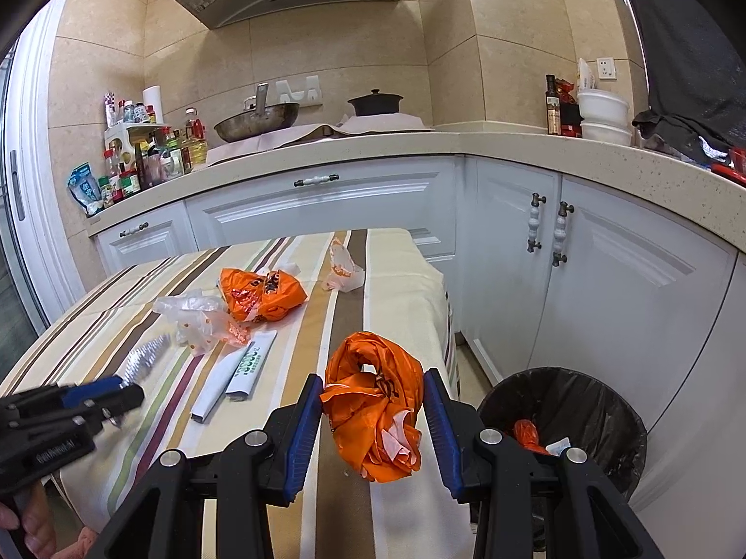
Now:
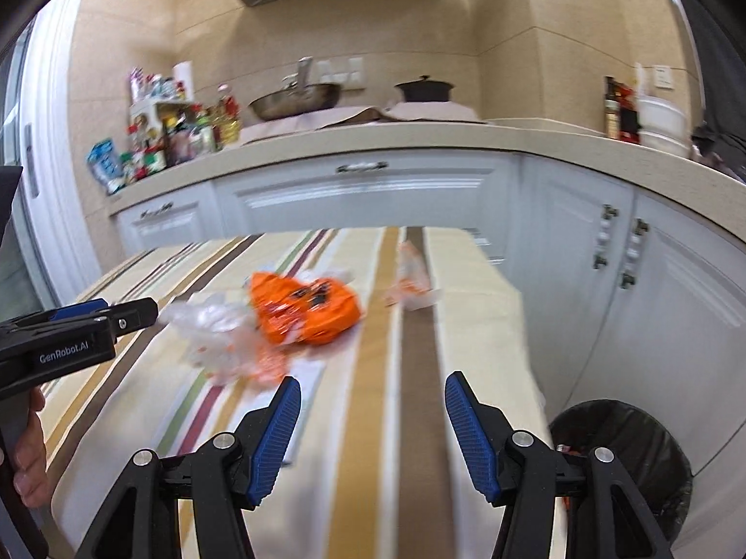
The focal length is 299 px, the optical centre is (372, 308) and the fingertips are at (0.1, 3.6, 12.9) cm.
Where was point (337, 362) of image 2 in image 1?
[286, 331]
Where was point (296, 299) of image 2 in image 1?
[254, 286]
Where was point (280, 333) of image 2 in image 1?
[243, 311]
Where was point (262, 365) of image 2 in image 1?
[230, 333]
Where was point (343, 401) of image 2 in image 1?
[289, 356]
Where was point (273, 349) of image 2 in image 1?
[239, 324]
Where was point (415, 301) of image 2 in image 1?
[347, 284]
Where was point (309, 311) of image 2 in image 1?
[263, 295]
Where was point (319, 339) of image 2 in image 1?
[272, 315]
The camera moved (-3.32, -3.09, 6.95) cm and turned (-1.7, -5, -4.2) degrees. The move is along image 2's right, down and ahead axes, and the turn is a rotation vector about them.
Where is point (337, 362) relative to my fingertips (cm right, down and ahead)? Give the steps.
Match in image 1: (286, 331)
Lens distortion: small
Corrected for the turn = (286, 331) rotated by (1.7, 5, 4.2) degrees = (313, 316)
Parallax in y = 316 - 362 = -46 px
Pixels from centre = 316 - 308 = 8 px
Depth = (focal length * move down - pixels from centre * move ahead) / parallax = (299 * (-3.09) - 8 * 6.95) / (-46) = (-923.91 - 55.6) / (-46) = -979.51 / (-46) = 21.3 cm
Right of the camera: about -2.5 cm
Down from the camera: about 4.0 cm
From the fingertips = (right, down, depth) - fingertips = (-2.5, 4.0, 21.3) - (0.1, 3.6, 12.9) = (-2.6, 0.4, 8.4) cm
Is that point where the fingertips would close? no
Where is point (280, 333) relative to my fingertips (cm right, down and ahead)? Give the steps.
Match in image 1: (243, 311)
Lens distortion: small
Corrected for the turn = (243, 311) rotated by (1.7, 5, 4.2) degrees = (273, 294)
Parallax in y = 294 - 333 = -39 px
Pixels from centre = 294 - 308 = -14 px
Depth = (focal length * move down - pixels from centre * move ahead) / parallax = (299 * (-3.09) - (-14) * 6.95) / (-39) = (-923.91 - (-97.3)) / (-39) = -826.61 / (-39) = 21.2 cm
Right of the camera: about -6.7 cm
Down from the camera: about 1.8 cm
From the fingertips = (right, down, depth) - fingertips = (-6.7, 1.8, 21.2) - (0.1, 3.6, 12.9) = (-6.8, -1.8, 8.3) cm
Is that point where the fingertips would close? no
